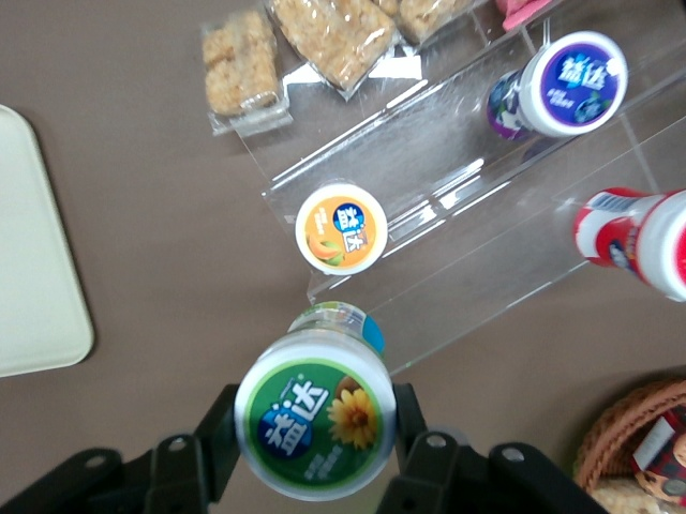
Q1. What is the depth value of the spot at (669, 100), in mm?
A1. The camera is 392 mm from the spot at (669, 100).

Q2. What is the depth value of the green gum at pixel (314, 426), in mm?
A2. The camera is 135 mm from the green gum at pixel (314, 426).

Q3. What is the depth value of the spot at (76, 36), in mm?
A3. The camera is 382 mm from the spot at (76, 36).

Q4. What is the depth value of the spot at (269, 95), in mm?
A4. The camera is 338 mm from the spot at (269, 95).

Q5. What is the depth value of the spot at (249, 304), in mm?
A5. The camera is 429 mm from the spot at (249, 304).

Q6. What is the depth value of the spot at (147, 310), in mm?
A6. The camera is 429 mm from the spot at (147, 310).

